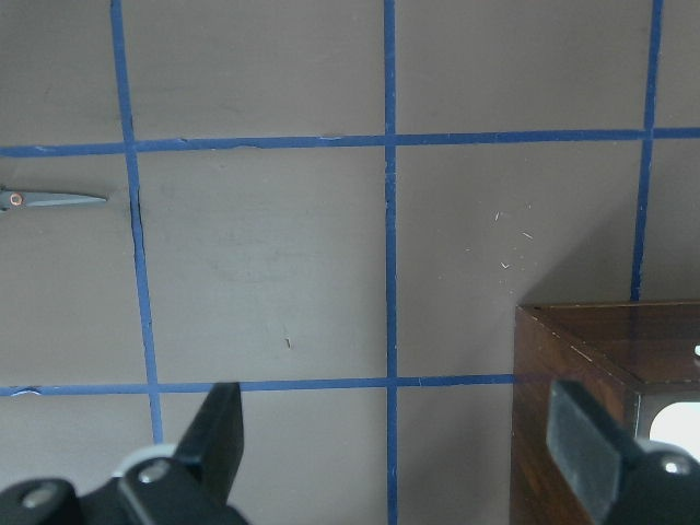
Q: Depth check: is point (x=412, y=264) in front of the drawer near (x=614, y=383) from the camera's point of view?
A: No
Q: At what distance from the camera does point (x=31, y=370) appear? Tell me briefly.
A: 0.498 m or so.
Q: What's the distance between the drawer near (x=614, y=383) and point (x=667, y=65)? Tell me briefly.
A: Estimated: 0.317 m.
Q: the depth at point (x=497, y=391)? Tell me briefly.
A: 0.511 m from the camera.
